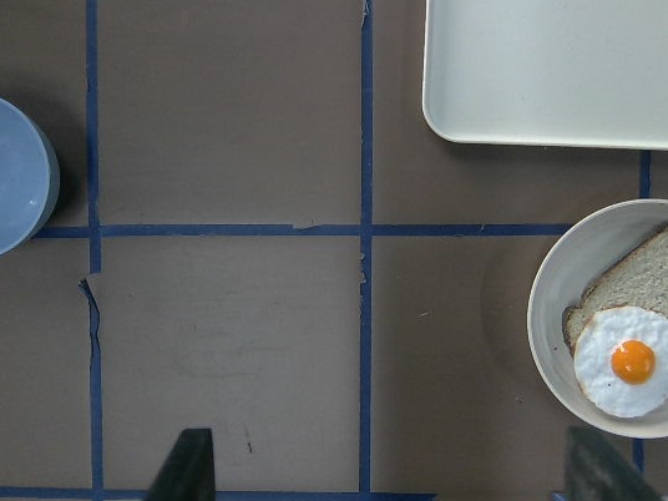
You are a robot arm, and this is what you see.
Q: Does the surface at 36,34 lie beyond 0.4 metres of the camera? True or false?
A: true
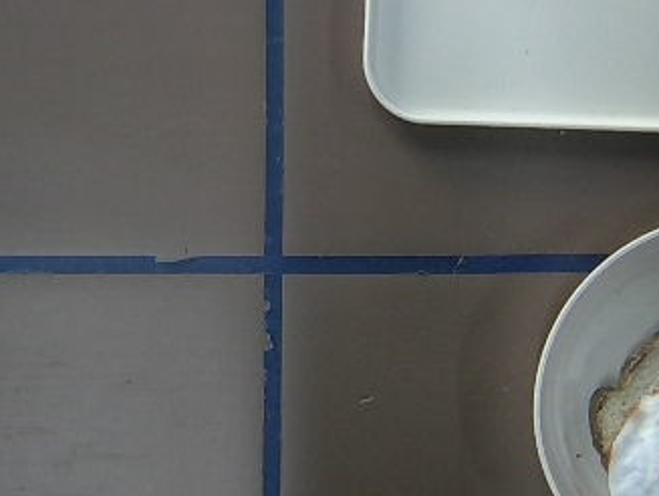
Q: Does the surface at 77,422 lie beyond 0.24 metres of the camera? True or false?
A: true
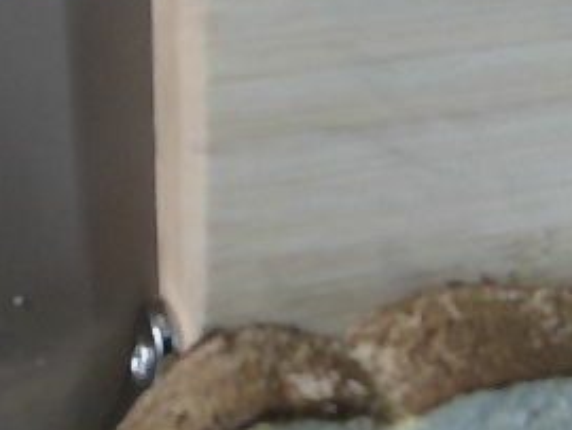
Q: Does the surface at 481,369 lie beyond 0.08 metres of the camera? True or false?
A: true
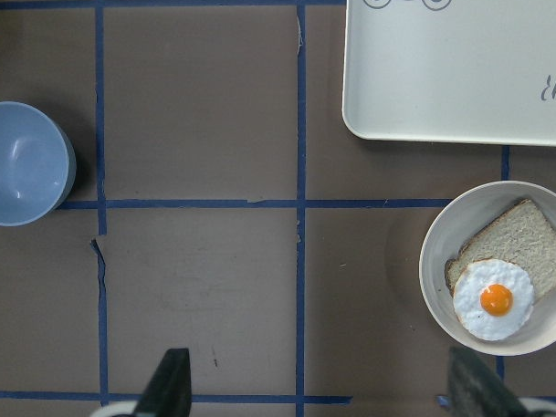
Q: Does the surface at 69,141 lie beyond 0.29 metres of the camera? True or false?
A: true
